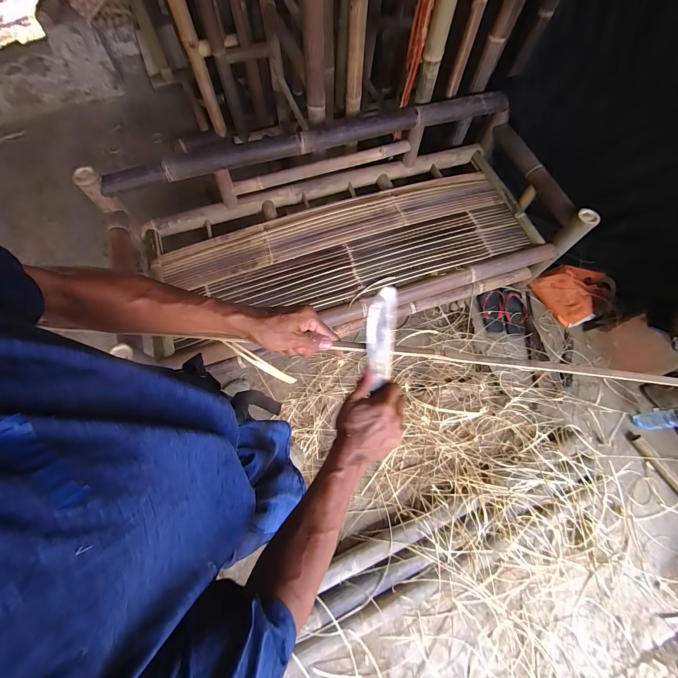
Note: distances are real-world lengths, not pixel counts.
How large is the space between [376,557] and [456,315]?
40.79 inches

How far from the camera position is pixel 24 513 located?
0.158m

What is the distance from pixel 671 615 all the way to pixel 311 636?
1.175 m

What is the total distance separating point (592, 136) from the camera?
1.322m

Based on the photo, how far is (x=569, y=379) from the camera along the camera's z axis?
49.75 inches

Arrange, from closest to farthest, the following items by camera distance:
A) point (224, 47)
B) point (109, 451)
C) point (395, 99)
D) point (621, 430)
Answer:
point (109, 451), point (621, 430), point (224, 47), point (395, 99)

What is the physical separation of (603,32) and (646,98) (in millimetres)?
315

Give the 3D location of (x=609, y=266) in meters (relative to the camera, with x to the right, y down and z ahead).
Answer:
(1.137, -0.304, 1.294)

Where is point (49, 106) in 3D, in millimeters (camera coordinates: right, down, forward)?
(-1788, -1437, 1907)

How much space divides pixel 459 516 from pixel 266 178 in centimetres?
146.9

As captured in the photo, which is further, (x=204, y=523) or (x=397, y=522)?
(x=397, y=522)

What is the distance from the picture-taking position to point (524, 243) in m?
1.204

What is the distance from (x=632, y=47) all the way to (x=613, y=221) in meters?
0.610

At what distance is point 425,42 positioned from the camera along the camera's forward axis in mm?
1004

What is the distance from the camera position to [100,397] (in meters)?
0.242

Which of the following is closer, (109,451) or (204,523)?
(109,451)

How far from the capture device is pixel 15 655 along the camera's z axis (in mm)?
140

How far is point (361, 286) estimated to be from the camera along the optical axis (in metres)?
1.140

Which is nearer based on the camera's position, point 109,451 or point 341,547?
point 109,451

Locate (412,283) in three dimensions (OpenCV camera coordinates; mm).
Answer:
(279, -210, 1167)

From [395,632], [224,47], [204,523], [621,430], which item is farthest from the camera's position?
[224,47]

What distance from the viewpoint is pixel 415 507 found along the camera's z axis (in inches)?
43.98

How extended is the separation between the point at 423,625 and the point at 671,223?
66.59 inches
